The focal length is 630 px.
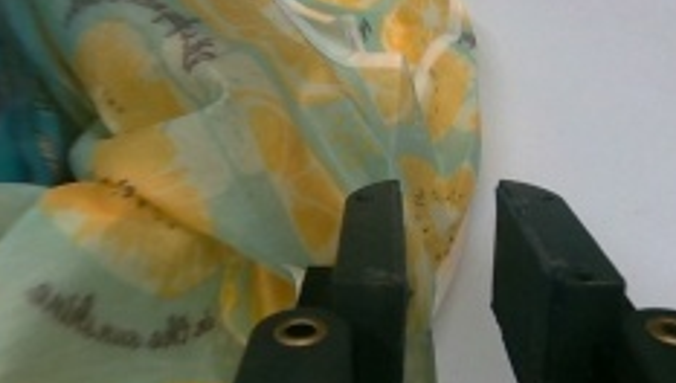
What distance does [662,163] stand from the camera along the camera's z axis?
0.212 metres

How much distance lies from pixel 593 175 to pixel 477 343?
7.6 cm

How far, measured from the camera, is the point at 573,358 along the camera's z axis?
0.073 meters

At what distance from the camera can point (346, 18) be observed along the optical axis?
249mm

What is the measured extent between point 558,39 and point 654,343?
0.212 m

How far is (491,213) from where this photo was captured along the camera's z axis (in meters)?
0.208

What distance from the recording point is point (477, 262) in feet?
0.649

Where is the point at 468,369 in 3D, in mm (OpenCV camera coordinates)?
(38, 51, 179)

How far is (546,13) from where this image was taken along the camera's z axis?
0.859ft

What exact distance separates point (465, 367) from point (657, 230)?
0.080 metres

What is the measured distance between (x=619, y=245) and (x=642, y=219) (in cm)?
1.4

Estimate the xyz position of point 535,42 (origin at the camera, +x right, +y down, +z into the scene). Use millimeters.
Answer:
(81, -61, 253)

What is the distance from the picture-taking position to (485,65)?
24.8cm

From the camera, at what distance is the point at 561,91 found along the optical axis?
236 millimetres

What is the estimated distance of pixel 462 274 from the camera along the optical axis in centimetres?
19.6

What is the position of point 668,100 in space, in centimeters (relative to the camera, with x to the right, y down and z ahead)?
(12.5, -3.5, 22.8)
